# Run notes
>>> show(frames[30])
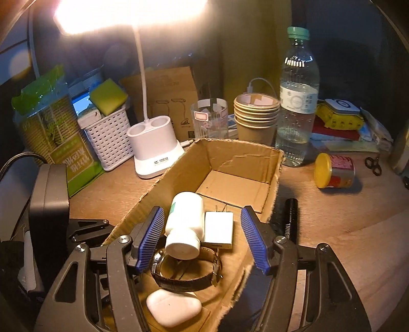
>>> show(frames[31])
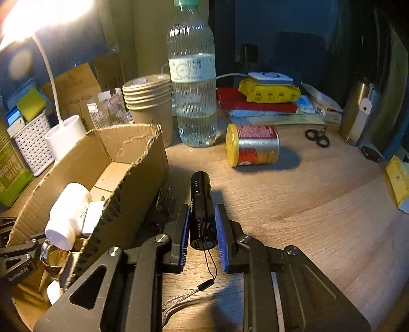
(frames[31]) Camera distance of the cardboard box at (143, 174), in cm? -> 14.0 centimeters.
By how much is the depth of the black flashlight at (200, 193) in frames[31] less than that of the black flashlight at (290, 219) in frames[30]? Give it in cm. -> 3.6 centimeters.
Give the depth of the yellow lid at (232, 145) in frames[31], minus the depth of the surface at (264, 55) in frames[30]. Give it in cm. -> -9.1 centimeters.
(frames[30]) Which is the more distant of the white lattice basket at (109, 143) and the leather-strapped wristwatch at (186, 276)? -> The white lattice basket.
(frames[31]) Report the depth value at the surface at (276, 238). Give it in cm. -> 13.7 centimeters.
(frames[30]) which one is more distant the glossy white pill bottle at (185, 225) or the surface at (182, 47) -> The surface at (182, 47).
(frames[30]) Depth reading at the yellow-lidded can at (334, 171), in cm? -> 17.0 centimeters.
